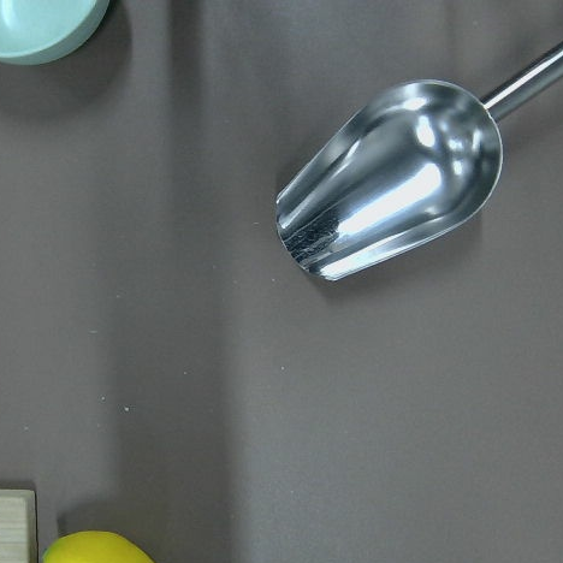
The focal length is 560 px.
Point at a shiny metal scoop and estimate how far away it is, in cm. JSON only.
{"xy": [393, 179], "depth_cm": 36.2}
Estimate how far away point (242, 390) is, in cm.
39.9
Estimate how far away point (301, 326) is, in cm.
39.5
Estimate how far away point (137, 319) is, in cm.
41.0
